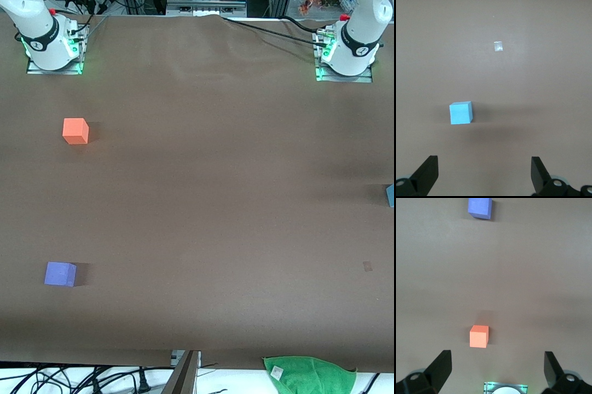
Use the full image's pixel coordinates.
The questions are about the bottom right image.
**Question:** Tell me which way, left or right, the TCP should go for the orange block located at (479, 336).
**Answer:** Left, no doubt.

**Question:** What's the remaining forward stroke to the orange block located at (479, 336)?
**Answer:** Close to 15.9 inches.

